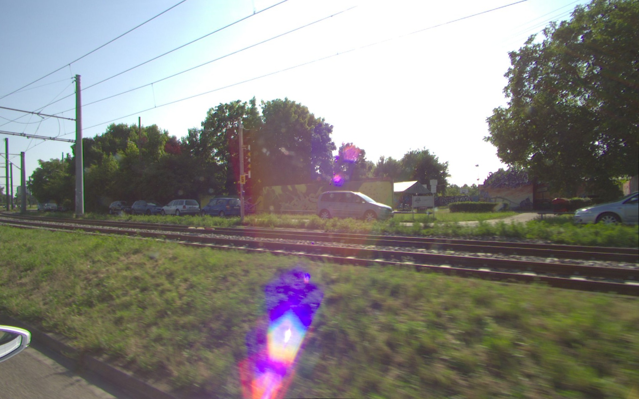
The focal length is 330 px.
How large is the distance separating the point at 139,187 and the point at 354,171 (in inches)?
1182

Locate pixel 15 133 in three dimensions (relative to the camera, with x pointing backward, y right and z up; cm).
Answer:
(-2317, -2156, 490)

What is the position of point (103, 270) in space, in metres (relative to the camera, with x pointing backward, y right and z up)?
(-5.11, -3.38, -0.98)

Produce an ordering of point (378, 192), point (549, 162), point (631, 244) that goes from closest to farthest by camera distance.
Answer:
point (631, 244)
point (549, 162)
point (378, 192)

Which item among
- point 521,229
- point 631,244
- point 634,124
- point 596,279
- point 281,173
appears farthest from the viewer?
point 281,173

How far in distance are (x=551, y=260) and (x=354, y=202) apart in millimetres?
11188

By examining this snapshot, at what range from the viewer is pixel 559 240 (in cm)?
853

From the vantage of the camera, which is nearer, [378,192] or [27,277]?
[27,277]

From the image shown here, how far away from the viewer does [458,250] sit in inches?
297

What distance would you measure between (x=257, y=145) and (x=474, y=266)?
3833cm

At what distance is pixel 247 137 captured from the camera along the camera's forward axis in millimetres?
15280

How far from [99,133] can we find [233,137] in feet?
78.6

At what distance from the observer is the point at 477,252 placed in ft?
24.1

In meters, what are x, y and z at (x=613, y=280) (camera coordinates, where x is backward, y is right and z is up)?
(-4.88, 4.39, -1.07)

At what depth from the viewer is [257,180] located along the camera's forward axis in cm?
4716

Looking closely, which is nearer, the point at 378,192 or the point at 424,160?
the point at 378,192

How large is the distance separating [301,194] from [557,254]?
26.7m

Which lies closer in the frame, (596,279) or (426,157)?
(596,279)

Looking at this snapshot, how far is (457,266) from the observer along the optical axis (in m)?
6.03

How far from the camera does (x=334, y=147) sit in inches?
1995

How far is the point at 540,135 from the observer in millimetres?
20466

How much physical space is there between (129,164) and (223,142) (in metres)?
10.3

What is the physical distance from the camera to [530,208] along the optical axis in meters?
38.5
